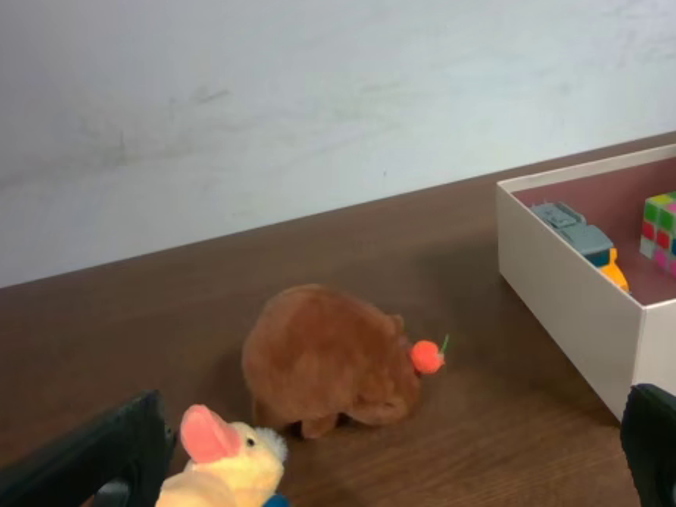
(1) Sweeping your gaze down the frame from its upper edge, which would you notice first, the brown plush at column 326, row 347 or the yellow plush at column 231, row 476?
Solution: The brown plush.
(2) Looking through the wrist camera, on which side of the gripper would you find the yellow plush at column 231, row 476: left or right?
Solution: Left.
